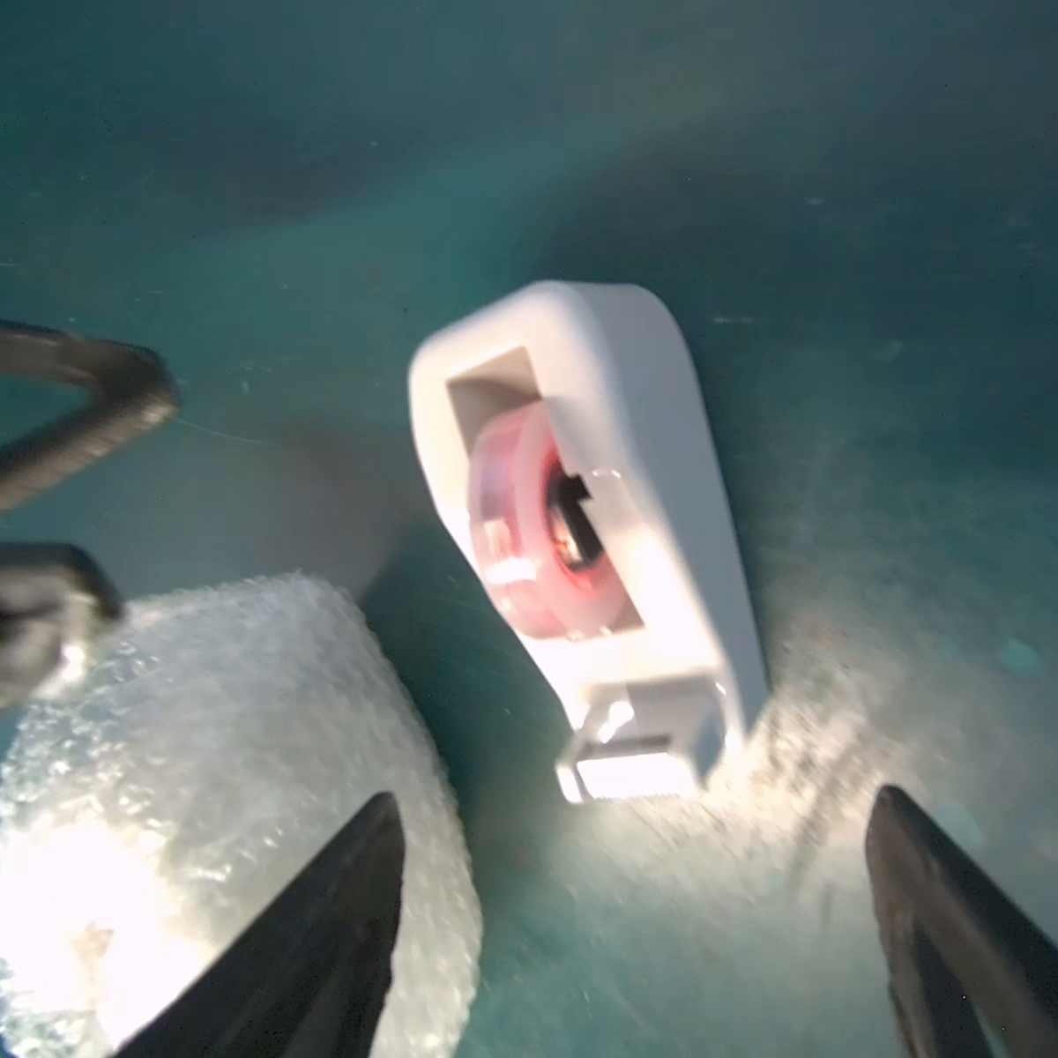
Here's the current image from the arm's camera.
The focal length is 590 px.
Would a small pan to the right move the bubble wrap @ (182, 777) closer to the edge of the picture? Yes
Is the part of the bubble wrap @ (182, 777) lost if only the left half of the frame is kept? No
